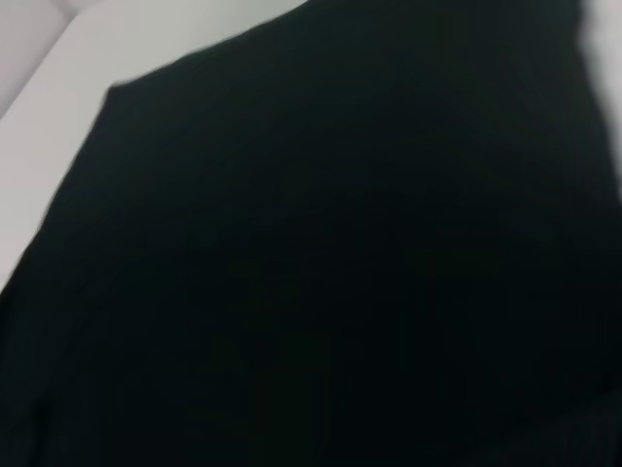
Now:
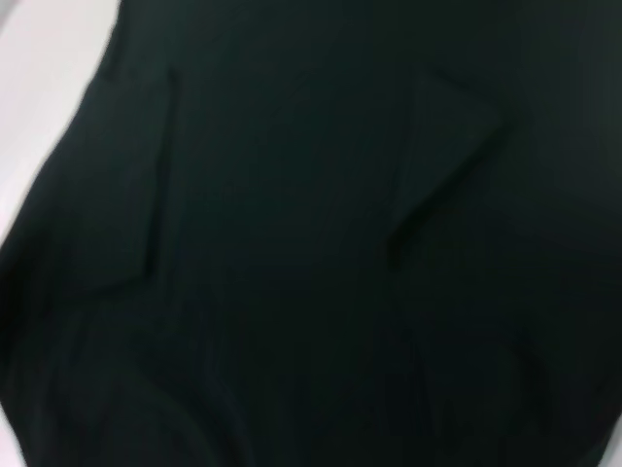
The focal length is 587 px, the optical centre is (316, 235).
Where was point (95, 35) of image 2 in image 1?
out of view
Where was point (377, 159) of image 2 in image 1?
out of view
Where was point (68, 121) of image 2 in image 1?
out of view
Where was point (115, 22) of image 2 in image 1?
out of view
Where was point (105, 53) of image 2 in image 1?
out of view
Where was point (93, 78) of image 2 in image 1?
out of view
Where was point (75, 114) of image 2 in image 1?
out of view
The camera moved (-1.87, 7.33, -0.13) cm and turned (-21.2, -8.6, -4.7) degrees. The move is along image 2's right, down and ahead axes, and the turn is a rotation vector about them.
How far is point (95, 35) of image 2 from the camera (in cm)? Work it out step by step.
In image 1: out of view, so can't triangulate
Estimated depth ≈ 55.1 cm
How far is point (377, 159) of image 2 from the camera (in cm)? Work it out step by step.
In image 1: out of view, so can't triangulate
Estimated depth ≈ 30.5 cm
